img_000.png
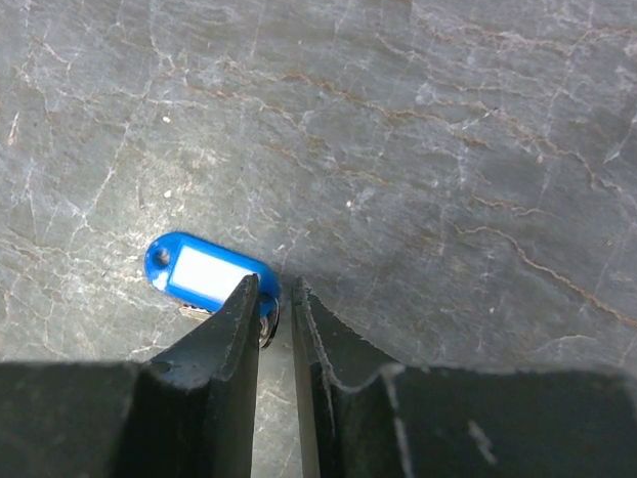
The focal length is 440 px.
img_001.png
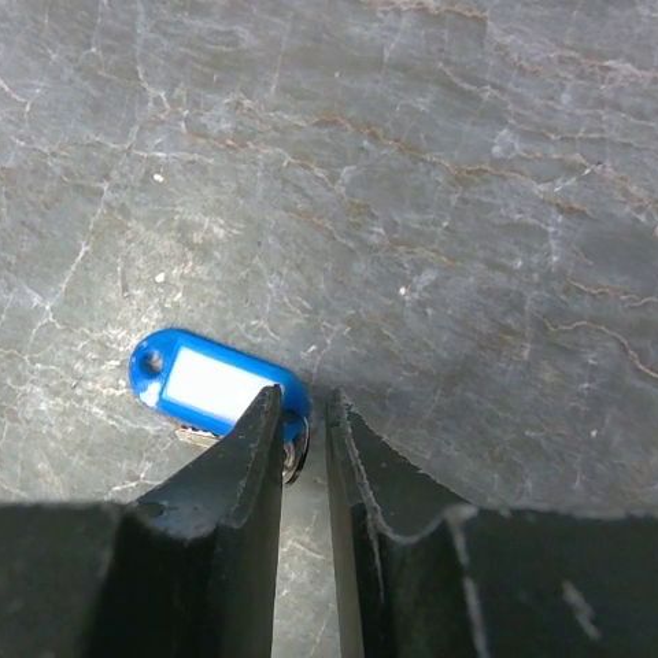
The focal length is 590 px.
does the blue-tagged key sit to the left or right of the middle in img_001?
left
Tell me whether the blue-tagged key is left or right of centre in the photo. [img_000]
left
